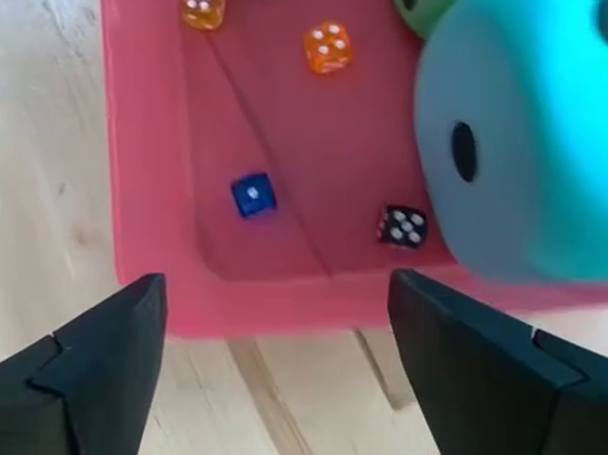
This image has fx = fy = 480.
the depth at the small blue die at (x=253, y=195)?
17.5 cm
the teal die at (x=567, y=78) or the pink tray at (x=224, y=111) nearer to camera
the teal die
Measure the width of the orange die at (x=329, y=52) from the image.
1.7 cm
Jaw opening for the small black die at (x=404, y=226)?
1.6 cm
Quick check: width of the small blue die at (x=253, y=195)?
1.3 cm
